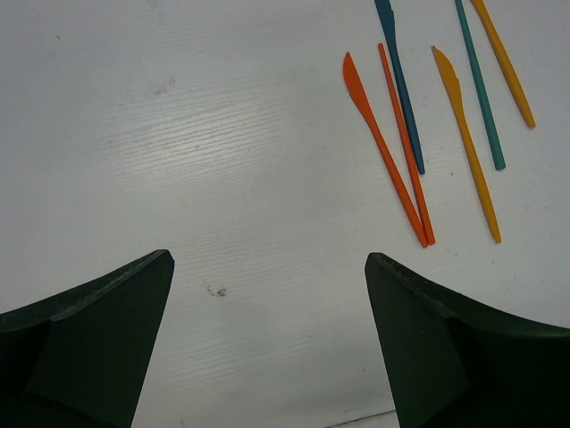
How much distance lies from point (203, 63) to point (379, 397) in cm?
33.1

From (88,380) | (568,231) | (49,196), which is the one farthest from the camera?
(568,231)

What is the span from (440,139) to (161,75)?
0.838 feet

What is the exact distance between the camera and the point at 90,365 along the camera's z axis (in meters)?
0.087

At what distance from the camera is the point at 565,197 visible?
318 mm

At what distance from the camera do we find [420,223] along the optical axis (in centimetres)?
30.9

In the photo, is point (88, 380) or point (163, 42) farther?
point (163, 42)

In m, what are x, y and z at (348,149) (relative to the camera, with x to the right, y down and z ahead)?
(0.056, -0.057, 0.310)

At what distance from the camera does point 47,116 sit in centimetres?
29.9

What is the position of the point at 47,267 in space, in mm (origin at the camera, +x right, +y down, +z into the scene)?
(-203, 46, 293)

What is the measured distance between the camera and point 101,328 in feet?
0.302

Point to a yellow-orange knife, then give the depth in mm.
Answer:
(468, 143), 314 mm

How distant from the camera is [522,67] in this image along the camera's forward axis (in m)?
0.322

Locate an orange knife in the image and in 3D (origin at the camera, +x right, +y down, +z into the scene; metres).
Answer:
(382,146), at (0.086, -0.059, 0.310)

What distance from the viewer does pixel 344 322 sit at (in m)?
0.303

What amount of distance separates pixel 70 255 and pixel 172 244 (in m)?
0.088

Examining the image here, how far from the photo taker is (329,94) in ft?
1.023

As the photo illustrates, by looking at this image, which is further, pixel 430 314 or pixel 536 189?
pixel 536 189

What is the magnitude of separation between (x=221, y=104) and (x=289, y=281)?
0.165 meters
